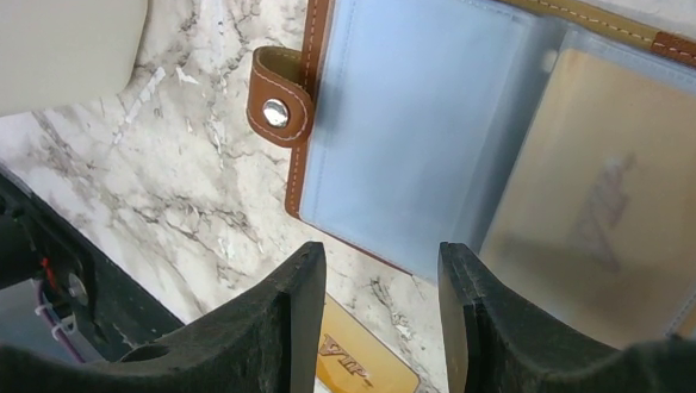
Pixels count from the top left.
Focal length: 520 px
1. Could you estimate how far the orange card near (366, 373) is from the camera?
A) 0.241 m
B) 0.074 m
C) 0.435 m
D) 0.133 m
A) 0.241 m
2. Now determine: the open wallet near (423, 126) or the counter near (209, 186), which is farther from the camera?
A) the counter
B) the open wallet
A) the counter
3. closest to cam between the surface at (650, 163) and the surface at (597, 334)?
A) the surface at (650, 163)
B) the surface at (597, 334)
A) the surface at (650, 163)
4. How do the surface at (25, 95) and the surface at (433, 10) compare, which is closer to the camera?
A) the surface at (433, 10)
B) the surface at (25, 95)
A) the surface at (433, 10)
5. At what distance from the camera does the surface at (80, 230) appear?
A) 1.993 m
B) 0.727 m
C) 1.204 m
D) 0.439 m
D) 0.439 m
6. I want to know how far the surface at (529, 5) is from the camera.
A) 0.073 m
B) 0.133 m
B) 0.133 m
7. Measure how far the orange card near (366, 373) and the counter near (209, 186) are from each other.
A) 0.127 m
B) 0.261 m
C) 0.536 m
A) 0.127 m
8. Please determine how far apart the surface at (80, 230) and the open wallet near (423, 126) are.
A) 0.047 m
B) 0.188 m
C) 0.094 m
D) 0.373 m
D) 0.373 m
